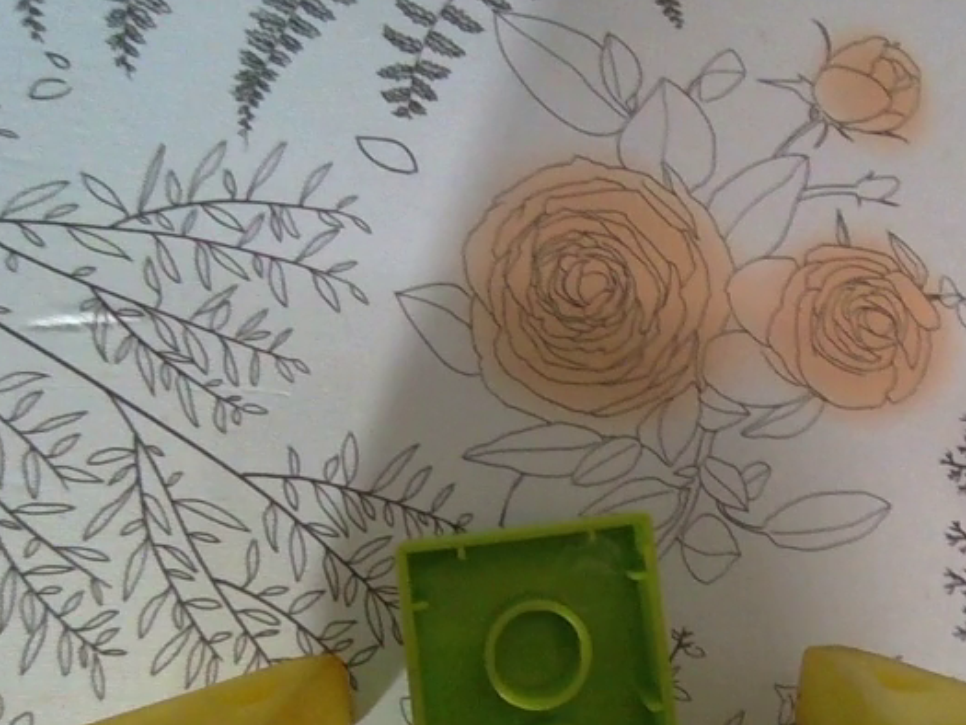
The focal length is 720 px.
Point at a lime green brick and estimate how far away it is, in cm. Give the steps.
Position in the image: (545, 720)
Edge pixels: (412, 717), (672, 689)
Size in the image = √((672 − 412)² + (717 − 689)²) = 262 px
True size ≈ 3.2 cm
Distance from the camera = focal length × true size / size in the image = 720 × 3.2 / 262 = 8.8 cm
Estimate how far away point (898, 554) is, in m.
0.11
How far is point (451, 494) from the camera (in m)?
0.10
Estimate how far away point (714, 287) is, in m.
0.11
